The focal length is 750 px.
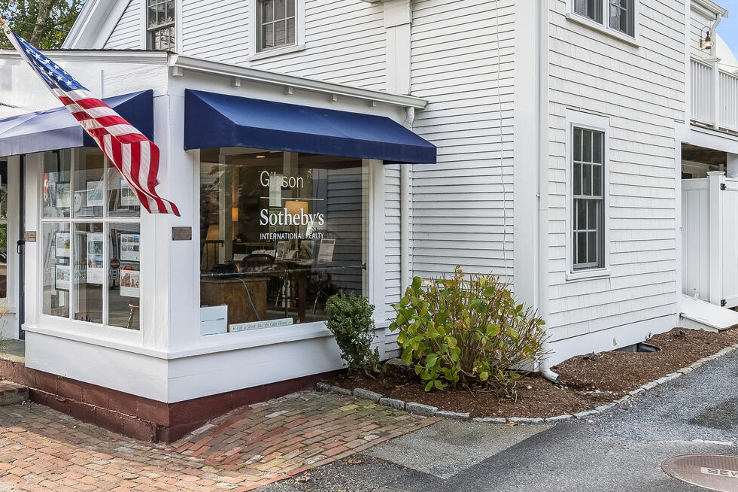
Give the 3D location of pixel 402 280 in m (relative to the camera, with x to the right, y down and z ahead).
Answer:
(0.38, 0.39, 9.30)

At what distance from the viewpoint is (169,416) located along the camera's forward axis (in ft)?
21.8

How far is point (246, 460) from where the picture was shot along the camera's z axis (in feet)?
20.6

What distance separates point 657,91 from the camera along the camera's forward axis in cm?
1150

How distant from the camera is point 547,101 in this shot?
8.73 metres

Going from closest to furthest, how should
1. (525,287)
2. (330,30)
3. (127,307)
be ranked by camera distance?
(127,307), (525,287), (330,30)

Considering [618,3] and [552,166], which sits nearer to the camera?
[552,166]

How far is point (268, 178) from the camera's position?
7.58 m

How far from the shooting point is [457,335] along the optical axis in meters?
7.94

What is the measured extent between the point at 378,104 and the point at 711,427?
15.3ft

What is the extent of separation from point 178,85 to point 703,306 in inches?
371

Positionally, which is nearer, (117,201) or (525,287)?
(117,201)

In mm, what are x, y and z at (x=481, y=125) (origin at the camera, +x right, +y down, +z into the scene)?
(1312, -1443, 8973)

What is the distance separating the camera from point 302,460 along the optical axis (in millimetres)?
6210

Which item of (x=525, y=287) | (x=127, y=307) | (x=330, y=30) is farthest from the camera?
(x=330, y=30)

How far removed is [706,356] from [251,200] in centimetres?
644

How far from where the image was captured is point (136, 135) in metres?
5.88

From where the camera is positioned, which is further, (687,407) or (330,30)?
(330,30)

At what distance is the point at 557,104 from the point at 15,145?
601 centimetres

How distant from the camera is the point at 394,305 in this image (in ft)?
28.8

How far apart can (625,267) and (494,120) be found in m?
3.16

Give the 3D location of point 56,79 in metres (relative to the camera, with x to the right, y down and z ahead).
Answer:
(-2.57, -1.36, 5.83)

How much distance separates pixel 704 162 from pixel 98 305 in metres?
12.9
